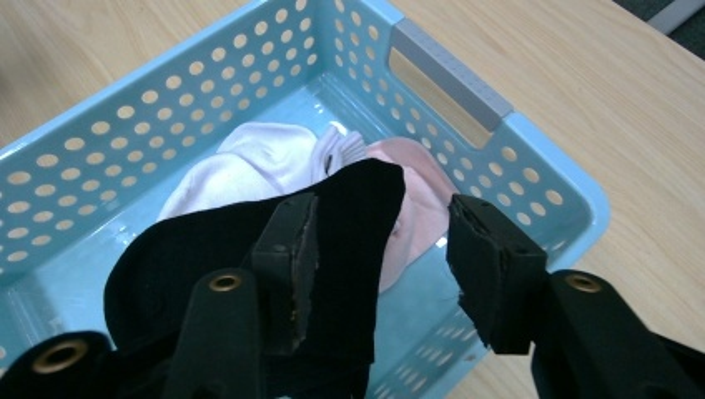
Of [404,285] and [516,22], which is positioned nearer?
[404,285]

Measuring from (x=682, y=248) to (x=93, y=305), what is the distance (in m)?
0.38

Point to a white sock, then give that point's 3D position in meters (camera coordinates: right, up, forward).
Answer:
(250,167), at (-0.066, 0.021, 0.235)

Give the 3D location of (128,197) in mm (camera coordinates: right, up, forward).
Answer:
(-149, 1, 240)

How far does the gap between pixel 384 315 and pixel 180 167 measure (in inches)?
6.74

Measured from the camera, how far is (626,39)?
0.30 m

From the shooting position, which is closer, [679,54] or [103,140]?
[103,140]

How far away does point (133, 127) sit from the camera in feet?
0.67

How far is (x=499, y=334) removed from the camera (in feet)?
0.24

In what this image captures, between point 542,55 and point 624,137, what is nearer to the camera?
point 624,137

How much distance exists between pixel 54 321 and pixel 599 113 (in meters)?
0.40

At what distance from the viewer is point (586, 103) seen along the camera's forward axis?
0.901 ft

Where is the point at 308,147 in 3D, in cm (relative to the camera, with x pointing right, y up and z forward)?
(-3.0, 3.6, 24.9)

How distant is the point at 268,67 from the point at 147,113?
81mm

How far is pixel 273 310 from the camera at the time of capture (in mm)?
74

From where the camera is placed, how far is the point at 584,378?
5.1 centimetres

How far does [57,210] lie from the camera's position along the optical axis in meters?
0.21

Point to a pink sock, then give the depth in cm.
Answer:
(421, 188), 23.4 cm

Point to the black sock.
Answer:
(358, 200)

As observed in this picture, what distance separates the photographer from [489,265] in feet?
0.24
